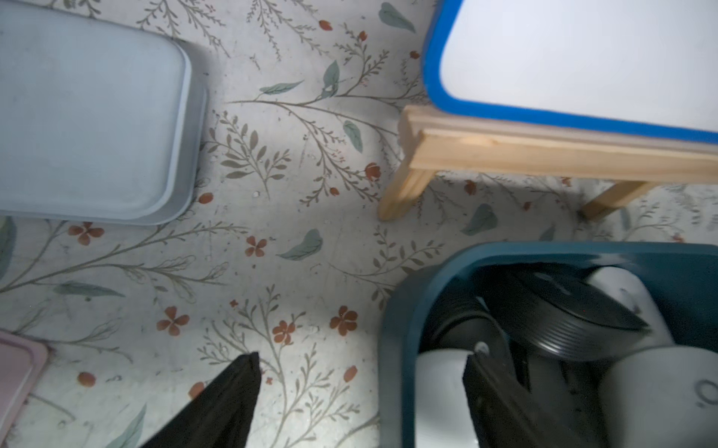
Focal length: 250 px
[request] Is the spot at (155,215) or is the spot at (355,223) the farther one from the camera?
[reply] spot at (355,223)
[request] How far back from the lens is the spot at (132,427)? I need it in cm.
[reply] 12.5
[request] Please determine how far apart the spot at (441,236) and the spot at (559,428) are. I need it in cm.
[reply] 12.5
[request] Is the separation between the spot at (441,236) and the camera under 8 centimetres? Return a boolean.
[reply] false
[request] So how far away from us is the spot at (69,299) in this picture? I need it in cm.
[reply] 12.5
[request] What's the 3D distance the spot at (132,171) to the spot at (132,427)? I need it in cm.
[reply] 11.8
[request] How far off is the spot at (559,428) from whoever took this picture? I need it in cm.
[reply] 6.1
